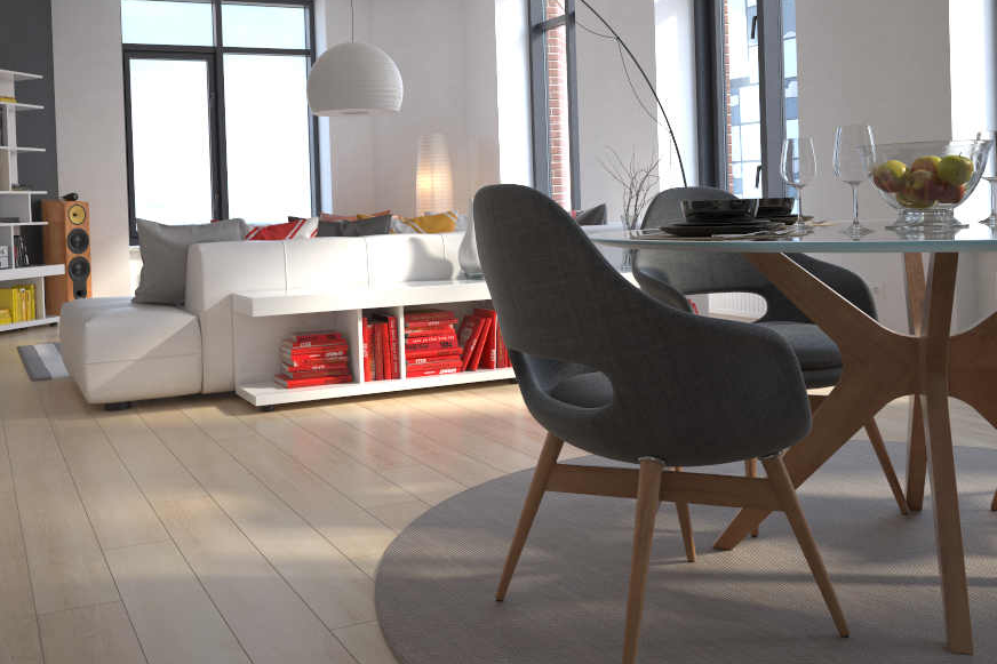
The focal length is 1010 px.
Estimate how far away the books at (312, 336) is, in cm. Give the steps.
Edge pixels: (287, 338), (341, 336)
True size ≈ 25.0 cm
Size in the image = √((341 − 287)² + (338 − 336)²) = 54 px
Distance = focal length × true size ÷ size in the image = 1010 × 25.0 ÷ 54 = 467.6 cm
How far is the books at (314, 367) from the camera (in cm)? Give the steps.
Edge pixels: (281, 367), (347, 366)
True size ≈ 30.3 cm
Size in the image = √((347 − 281)² + (367 − 366)²) = 66 px
Distance = focal length × true size ÷ size in the image = 1010 × 30.3 ÷ 66 = 463.7 cm
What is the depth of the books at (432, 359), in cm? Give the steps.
Edge pixels: (406, 362), (460, 357)
True size ≈ 25.9 cm
Size in the image = √((460 − 406)² + (362 − 357)²) = 54 px
Distance = focal length × true size ÷ size in the image = 1010 × 25.9 ÷ 54 = 484.4 cm
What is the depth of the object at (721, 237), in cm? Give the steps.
Edge pixels: (632, 236), (809, 234)
True size ≈ 37.4 cm
Size in the image = √((809 − 632)² + (236 − 234)²) = 177 px
Distance = focal length × true size ÷ size in the image = 1010 × 37.4 ÷ 177 = 213.4 cm
